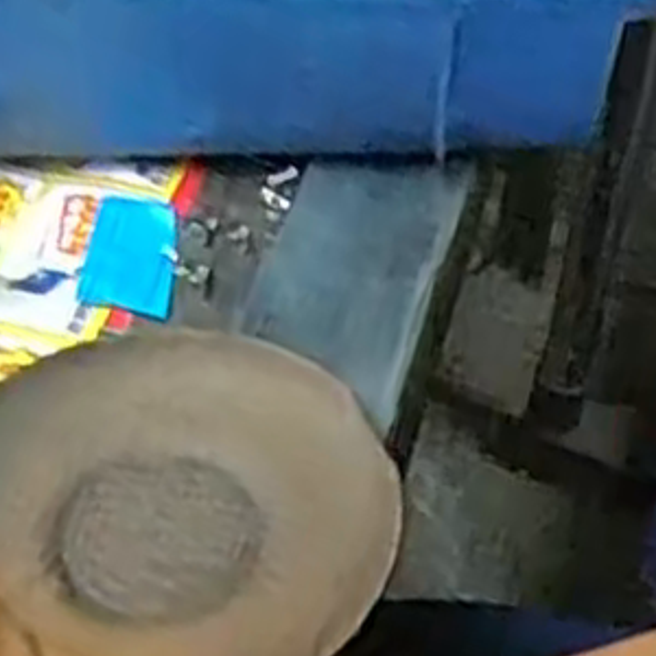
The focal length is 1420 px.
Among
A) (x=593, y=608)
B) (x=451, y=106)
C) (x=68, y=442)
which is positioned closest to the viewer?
(x=68, y=442)

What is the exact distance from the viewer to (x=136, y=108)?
44.8 centimetres

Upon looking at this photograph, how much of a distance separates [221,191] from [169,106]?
33 mm

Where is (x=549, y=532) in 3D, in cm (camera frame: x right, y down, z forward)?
(19.4, 17.8, 123.5)

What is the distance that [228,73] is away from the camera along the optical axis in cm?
43.5

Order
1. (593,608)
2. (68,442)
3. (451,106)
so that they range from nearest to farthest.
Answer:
(68,442) → (451,106) → (593,608)

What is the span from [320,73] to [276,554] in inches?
6.09

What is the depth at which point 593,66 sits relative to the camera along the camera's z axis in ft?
1.42

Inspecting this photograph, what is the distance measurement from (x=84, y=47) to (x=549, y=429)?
91.3 cm

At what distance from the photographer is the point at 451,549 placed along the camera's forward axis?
120.4cm

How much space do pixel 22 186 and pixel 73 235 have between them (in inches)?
1.11

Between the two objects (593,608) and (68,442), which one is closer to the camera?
(68,442)

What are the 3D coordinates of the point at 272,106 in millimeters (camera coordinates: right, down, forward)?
(-17, -70, 446)

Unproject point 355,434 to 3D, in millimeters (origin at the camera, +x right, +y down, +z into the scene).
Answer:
(7, 27, 370)

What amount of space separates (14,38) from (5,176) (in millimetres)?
61

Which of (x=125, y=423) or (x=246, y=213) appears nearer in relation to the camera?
(x=125, y=423)

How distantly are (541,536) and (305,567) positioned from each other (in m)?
0.91

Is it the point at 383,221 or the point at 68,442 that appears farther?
the point at 383,221

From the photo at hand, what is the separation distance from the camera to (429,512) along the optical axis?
1.22m

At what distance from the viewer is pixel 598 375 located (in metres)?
1.24

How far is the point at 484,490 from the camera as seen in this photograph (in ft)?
4.09

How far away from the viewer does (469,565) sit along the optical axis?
1.20 meters

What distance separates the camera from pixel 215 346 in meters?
0.39
